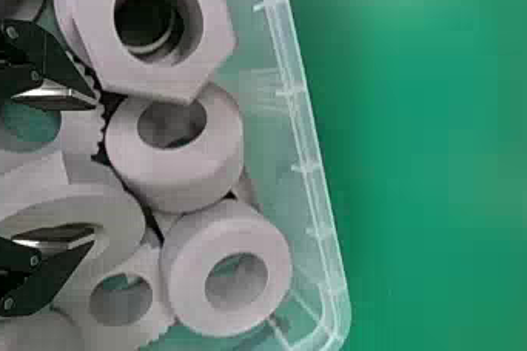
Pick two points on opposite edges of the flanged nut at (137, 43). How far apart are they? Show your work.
Actual size: about 8.4 cm
Edges: (85, 43), (234, 43)
Apparent size = 234 - 85 = 149 px
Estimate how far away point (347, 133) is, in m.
0.38
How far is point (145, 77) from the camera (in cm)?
18.9
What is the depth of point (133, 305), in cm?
29.7
